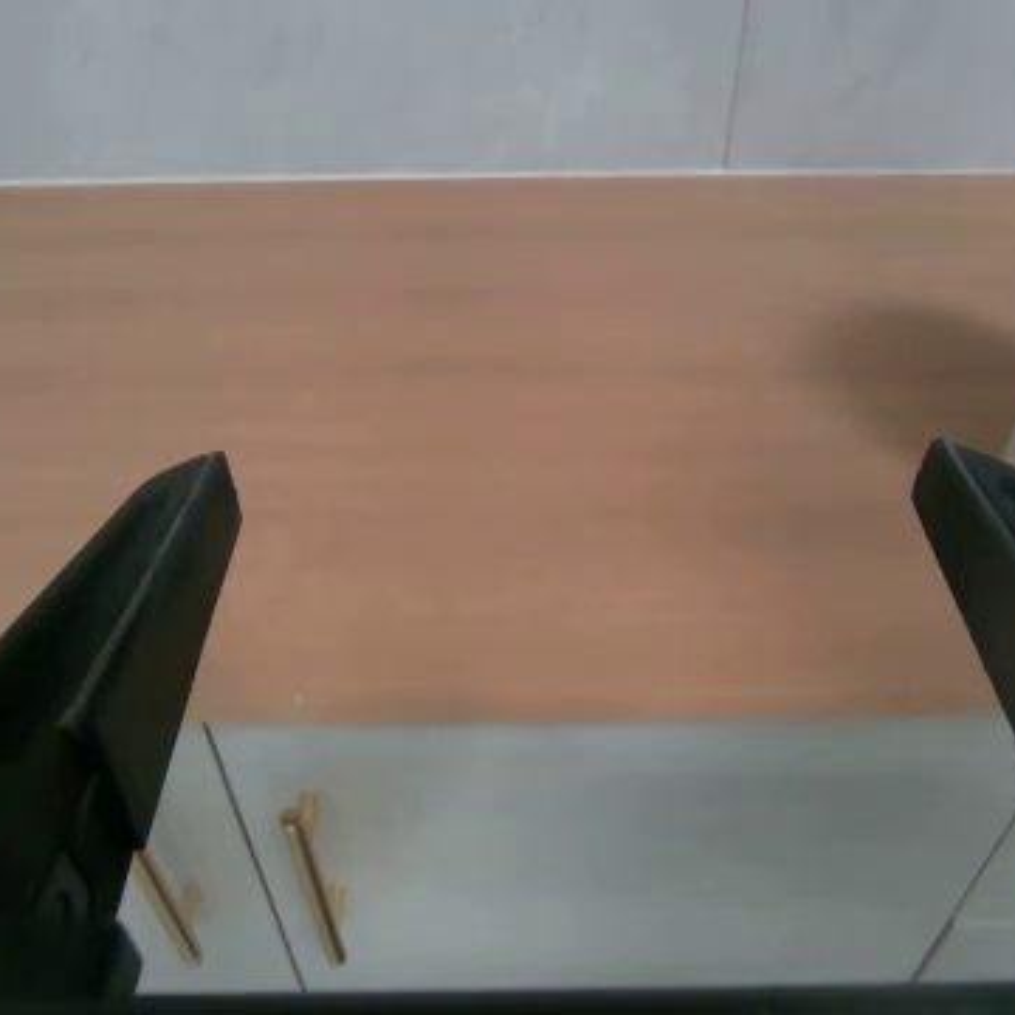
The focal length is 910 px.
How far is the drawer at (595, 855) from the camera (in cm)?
46.5
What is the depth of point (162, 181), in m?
0.808
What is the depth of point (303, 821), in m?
0.411
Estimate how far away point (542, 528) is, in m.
0.439
